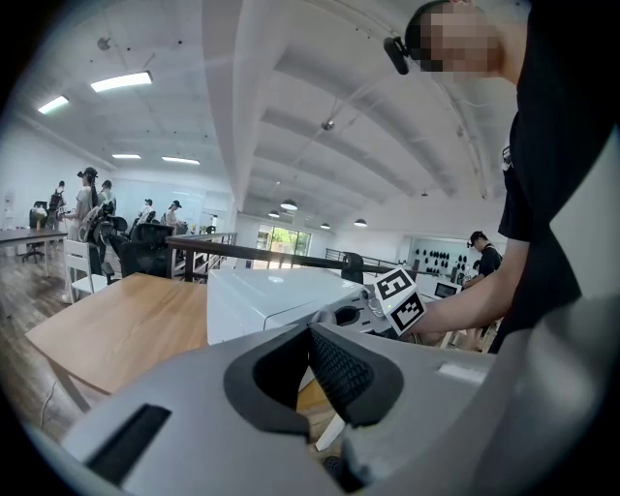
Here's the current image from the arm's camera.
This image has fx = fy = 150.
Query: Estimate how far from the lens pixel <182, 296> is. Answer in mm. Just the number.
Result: 590
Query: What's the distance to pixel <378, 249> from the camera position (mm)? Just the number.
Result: 5364
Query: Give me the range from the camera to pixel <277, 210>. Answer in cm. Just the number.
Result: 567.9
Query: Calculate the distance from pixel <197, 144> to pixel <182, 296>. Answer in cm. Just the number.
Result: 494.1
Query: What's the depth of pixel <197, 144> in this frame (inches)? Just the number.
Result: 123.0
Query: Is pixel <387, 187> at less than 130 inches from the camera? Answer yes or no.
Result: no
